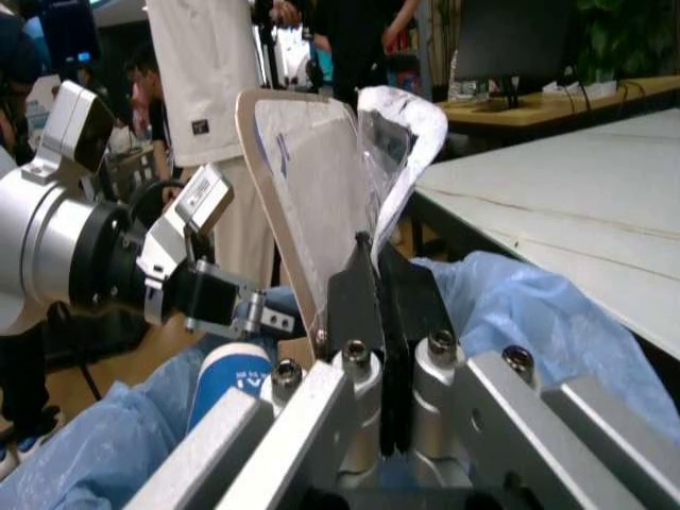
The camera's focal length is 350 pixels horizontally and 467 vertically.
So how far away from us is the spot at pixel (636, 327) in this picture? Somewhere near 227 mm.
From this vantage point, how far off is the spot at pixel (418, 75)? About 2720 mm.
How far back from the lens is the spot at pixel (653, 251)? Depth: 298 mm.
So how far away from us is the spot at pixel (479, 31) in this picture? That's 1436 mm.
